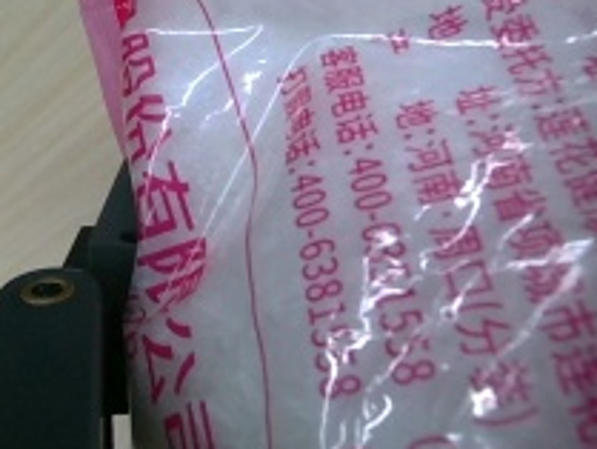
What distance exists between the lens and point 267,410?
6.7 cm

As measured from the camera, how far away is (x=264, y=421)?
0.066 m

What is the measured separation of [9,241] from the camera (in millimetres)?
197

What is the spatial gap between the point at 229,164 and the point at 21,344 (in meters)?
0.037

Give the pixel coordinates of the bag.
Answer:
(524,195)

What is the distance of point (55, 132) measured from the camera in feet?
0.707

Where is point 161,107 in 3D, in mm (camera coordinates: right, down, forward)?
(-21, -18, 91)

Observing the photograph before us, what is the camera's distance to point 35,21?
24.6 centimetres

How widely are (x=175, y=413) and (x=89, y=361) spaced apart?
1.5 cm

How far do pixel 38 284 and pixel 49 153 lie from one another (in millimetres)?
155

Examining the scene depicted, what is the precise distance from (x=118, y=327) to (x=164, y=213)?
0.017m

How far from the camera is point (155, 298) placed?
0.079 m

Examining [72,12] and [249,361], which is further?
[72,12]

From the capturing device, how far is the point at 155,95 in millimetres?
92

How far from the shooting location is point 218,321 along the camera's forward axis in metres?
0.074

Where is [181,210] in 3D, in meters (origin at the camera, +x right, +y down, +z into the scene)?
(-0.016, -0.002, 0.084)
